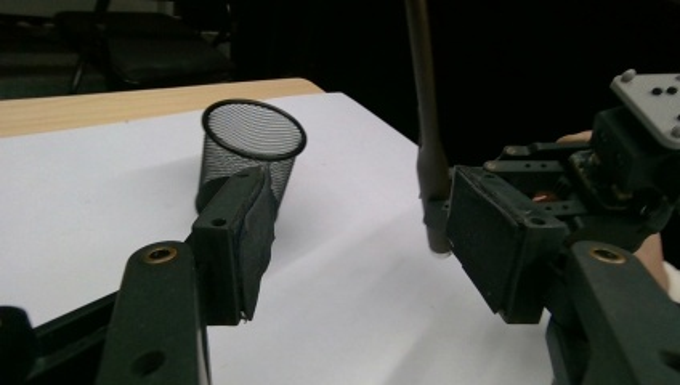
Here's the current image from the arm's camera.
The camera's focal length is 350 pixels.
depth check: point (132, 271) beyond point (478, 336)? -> no
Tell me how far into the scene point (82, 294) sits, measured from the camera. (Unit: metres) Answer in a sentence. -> I'd say 0.245 metres.
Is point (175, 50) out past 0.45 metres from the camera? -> yes
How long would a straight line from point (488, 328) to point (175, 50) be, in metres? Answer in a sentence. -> It comes to 1.115 metres.
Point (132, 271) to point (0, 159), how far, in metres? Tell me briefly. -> Around 0.356 metres.
